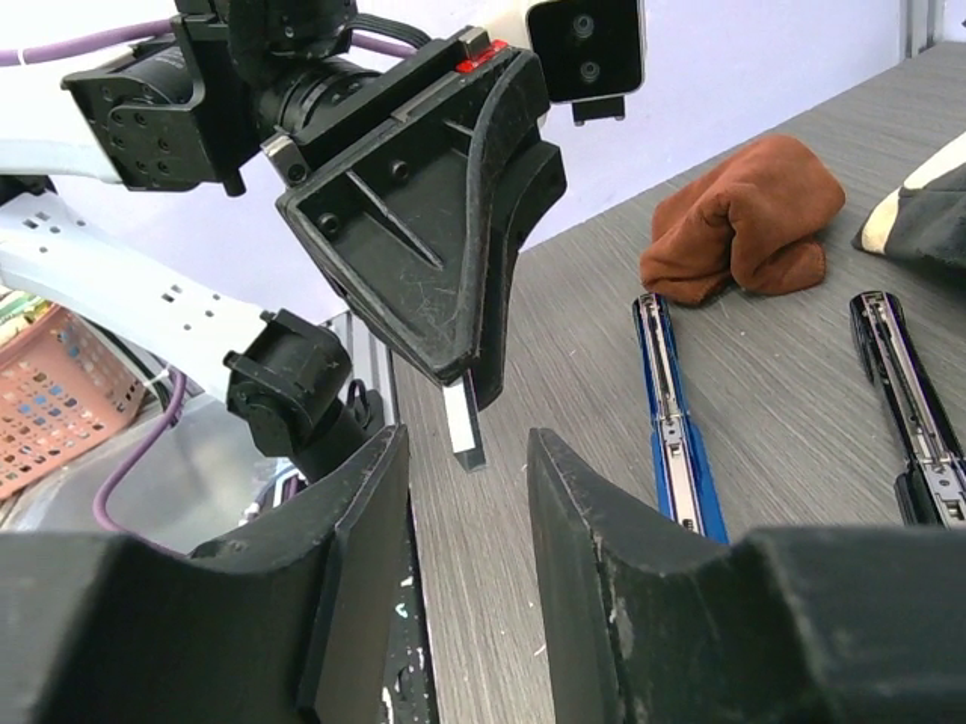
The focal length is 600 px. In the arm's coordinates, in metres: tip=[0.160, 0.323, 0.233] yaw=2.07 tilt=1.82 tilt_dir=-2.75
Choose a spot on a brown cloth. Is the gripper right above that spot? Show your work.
Brown cloth: pixel (743, 222)
Where the gripper would land: (466, 439)
Gap right in the picture ≈ 0.160 m
Gap up in the picture ≈ 0.296 m
Picture right, in the arm's axes = (cos(yaw), sin(yaw)) = (cos(2.07), sin(2.07)) = (-0.479, 0.878)
Picture up, in the arm's axes = (-sin(yaw), cos(yaw)) = (-0.878, -0.479)
Move = gap right * picture right + gap up * picture up = 0.160 * (-0.479, 0.878) + 0.296 * (-0.878, -0.479) = (-0.337, -0.001) m
Target = tip + move = (0.160, 0.323) + (-0.337, -0.001) = (-0.177, 0.322) m
Length of the move = sqrt((-0.337)^2 + (-0.001)^2) = 0.337 m
Lined up (within 0.02 m)? 0.337 >= 0.02, so no
